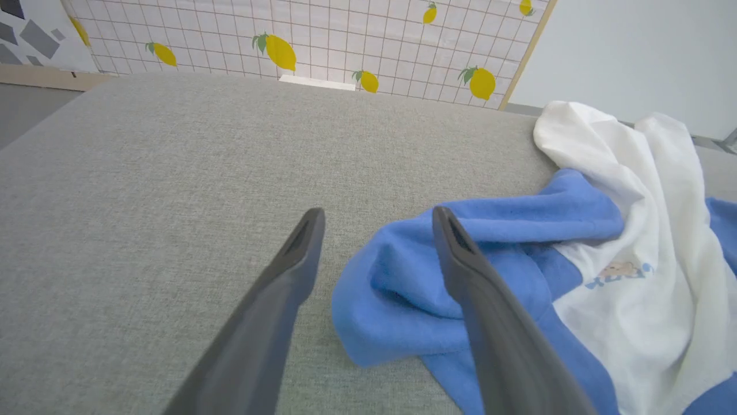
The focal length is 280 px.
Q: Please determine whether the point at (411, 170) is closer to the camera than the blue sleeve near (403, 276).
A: no
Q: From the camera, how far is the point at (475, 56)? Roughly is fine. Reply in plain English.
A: Roughly 80 cm from the viewpoint.
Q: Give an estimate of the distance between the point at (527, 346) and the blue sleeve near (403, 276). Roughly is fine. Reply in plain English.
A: Somewhere around 9 cm.
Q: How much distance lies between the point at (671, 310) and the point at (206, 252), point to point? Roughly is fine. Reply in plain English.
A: Somewhere around 30 cm.
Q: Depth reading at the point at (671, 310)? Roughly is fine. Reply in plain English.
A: About 17 cm from the camera.
